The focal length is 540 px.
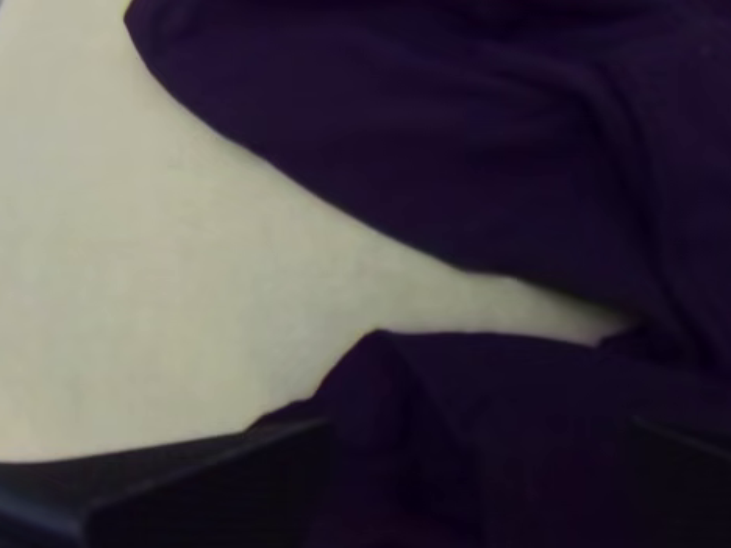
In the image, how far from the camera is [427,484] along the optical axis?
169 millimetres

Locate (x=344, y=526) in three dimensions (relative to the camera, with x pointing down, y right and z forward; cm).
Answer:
(8.3, -1.0, 16.5)

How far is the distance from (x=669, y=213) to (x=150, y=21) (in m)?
0.25

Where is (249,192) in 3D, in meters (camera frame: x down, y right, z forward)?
(-0.034, -0.049, 0.221)

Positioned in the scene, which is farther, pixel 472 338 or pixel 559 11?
pixel 559 11

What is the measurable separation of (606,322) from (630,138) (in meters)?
0.07

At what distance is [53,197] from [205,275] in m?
0.10

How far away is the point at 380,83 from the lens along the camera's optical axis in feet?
0.69

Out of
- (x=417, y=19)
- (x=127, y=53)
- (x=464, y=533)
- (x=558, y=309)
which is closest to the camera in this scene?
(x=464, y=533)

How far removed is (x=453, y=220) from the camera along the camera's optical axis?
201 mm

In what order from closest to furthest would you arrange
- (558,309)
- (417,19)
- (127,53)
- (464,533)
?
(464,533) < (558,309) < (417,19) < (127,53)

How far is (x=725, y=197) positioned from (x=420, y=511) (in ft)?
0.55

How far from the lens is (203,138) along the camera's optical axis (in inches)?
9.08

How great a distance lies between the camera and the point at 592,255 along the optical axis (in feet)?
0.61

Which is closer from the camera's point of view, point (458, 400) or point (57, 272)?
point (458, 400)

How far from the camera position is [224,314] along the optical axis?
21.1cm

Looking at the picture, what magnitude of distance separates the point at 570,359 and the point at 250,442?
12.2 centimetres

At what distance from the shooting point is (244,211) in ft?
0.72

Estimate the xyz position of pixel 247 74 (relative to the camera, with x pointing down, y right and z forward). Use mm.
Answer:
(-87, -55, 224)

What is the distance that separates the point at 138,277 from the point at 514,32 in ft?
0.63

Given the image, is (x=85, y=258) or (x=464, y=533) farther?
(x=85, y=258)

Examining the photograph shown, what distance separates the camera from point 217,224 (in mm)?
220

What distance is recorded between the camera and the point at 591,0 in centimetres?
20.1
